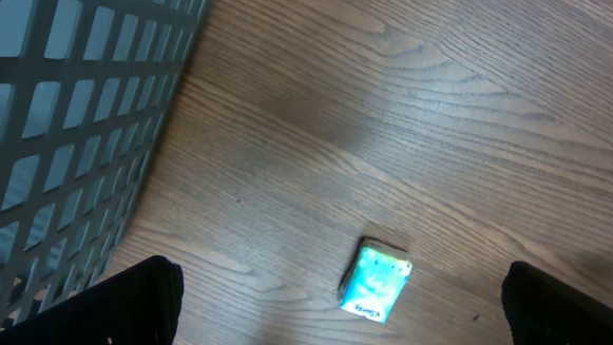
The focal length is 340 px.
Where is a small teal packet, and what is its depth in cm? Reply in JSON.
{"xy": [376, 280], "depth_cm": 33.8}
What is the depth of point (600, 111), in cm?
32.7
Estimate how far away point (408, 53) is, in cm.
31.7
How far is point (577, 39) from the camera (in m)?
0.312
